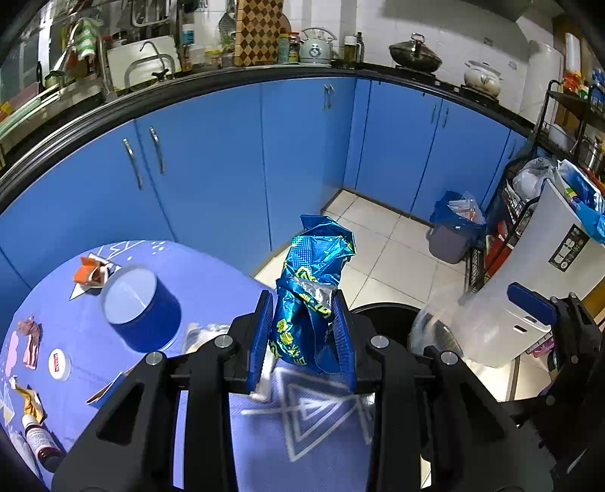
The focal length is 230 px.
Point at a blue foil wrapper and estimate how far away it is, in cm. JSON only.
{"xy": [301, 339], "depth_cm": 10.0}
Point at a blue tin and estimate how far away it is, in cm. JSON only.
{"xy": [141, 310], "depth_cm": 15.5}
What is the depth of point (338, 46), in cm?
107.6
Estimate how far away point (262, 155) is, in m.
0.69
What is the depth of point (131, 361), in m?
0.16
